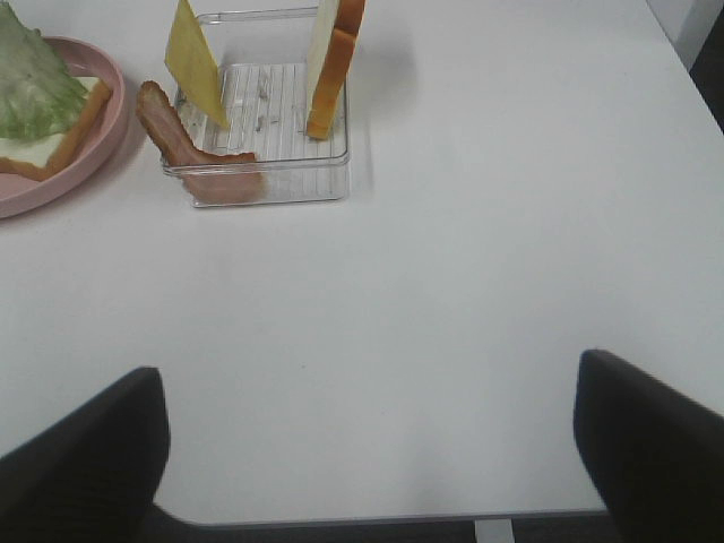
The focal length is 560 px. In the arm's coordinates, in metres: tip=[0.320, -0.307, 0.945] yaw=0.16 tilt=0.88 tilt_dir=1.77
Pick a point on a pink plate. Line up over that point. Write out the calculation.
Pink plate: at (20, 195)
Going straight down, the gripper lands at: (370, 504)
Gap right in the image ~ -0.252 m
Gap up in the image ~ 0.208 m
Image right, in the arm's axes = (cos(yaw), sin(yaw)) = (cos(0.16), sin(0.16)) = (0.987, 0.159)
Image up, in the arm's axes = (-sin(yaw), cos(yaw)) = (-0.159, 0.987)
Move = gap right * image right + gap up * image up = -0.252 * (0.987, 0.159) + 0.208 * (-0.159, 0.987) = (-0.282, 0.165) m
Goal = tip + move = (0.320, -0.307) + (-0.282, 0.165) = (0.038, -0.142) m
Distance to move = sqrt((-0.282)**2 + 0.165**2) = 0.327 m
Lined up before the move (within 0.02 m)? 0.327 >= 0.02, so no
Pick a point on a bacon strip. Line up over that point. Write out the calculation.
Bacon strip: at (156, 115)
Going straight down, the gripper lands at: (370, 504)
Gap right in the image ~ -0.144 m
Gap up in the image ~ 0.239 m
Image right, in the arm's axes = (cos(yaw), sin(yaw)) = (cos(0.16), sin(0.16)) = (0.987, 0.159)
Image up, in the arm's axes = (-sin(yaw), cos(yaw)) = (-0.159, 0.987)
Move = gap right * image right + gap up * image up = -0.144 * (0.987, 0.159) + 0.239 * (-0.159, 0.987) = (-0.180, 0.213) m
Goal = tip + move = (0.320, -0.307) + (-0.180, 0.213) = (0.140, -0.094) m
Distance to move = sqrt((-0.180)**2 + 0.213**2) = 0.279 m
Lined up before the move (within 0.02 m)? 0.279 >= 0.02, so no
